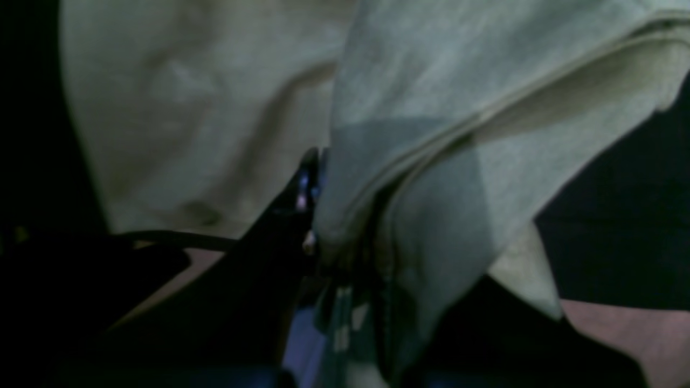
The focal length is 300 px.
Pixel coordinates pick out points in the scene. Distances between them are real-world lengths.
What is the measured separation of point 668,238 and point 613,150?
6.6cm

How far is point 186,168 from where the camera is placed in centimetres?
19.2

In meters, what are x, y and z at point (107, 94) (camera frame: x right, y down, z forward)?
(-0.152, -0.064, 0.186)

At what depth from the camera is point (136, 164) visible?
0.200 meters

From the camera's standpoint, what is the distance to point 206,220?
208 mm

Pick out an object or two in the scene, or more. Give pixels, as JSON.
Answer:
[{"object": "shirt", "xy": [431, 161]}]

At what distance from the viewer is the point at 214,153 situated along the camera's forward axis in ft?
0.601

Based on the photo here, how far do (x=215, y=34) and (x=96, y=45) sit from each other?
80 millimetres

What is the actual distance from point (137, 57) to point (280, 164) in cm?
10.7

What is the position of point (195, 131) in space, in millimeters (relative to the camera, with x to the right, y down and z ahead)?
(-93, -39, 183)

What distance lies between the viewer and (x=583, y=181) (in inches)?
6.59

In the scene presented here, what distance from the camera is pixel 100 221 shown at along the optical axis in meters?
0.232

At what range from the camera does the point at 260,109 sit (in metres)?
0.171

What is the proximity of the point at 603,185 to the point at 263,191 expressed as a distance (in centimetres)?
20.3

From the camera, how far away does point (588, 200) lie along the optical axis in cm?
17.0
